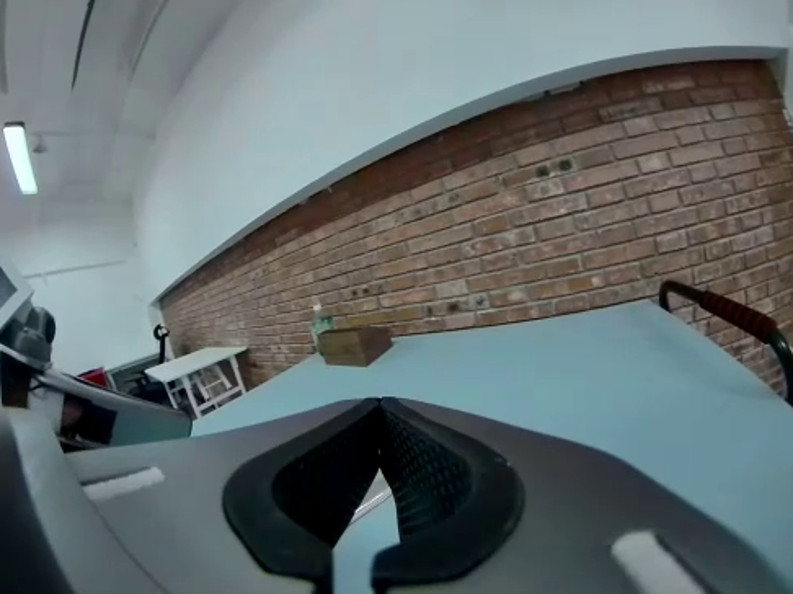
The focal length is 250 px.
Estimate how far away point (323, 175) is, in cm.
84.6
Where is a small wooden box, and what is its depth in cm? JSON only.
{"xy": [356, 346], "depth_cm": 72.8}
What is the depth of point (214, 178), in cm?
125.6
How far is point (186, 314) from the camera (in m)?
2.228
